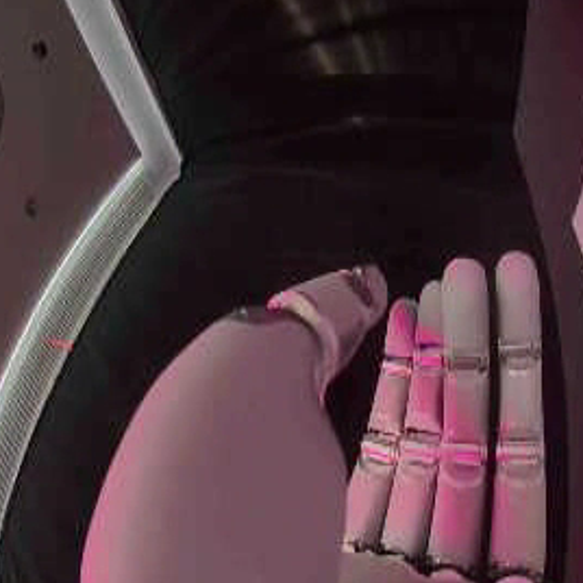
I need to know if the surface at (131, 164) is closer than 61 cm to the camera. no
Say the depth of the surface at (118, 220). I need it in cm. It's about 133 cm away.
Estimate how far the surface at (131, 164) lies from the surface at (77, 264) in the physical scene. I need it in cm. They're about 48 cm apart.
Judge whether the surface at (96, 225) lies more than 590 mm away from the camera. yes
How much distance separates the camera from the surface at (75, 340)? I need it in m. Somewhere near 1.19 m.
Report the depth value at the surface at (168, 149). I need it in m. Its depth is about 1.48 m.
